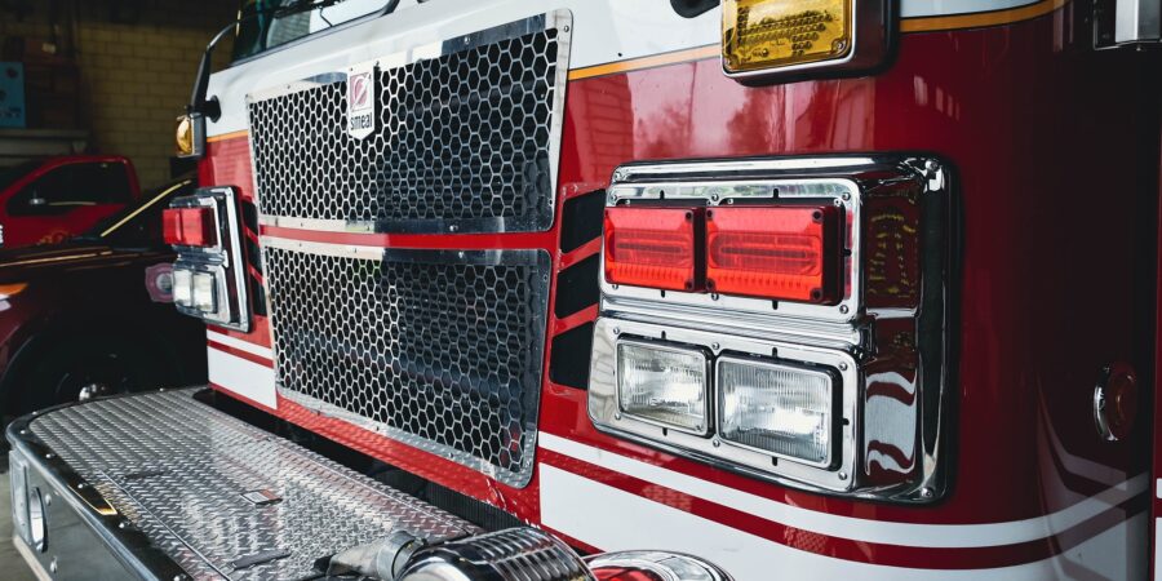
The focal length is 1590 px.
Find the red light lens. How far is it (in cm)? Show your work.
Location: (772, 252)
Endpoints: (706, 249), (837, 257)
Size in pixels = sqrt((837 - 706)^2 + (257 - 249)^2) = 131 px
True size: about 13.5 cm
Depth = focal length * true size / size in pixels = 1590 * 13.5 / 131 = 163.9 cm
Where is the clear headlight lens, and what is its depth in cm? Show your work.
Location: (776, 408)
Endpoints: (718, 381), (830, 434)
Size in pixels = sqrt((830 - 718)^2 + (434 - 381)^2) = 124 px
True size: about 13.1 cm
Depth = focal length * true size / size in pixels = 1590 * 13.1 / 124 = 168.0 cm
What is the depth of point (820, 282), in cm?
160.0
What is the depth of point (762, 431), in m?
1.70
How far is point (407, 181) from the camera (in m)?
2.25
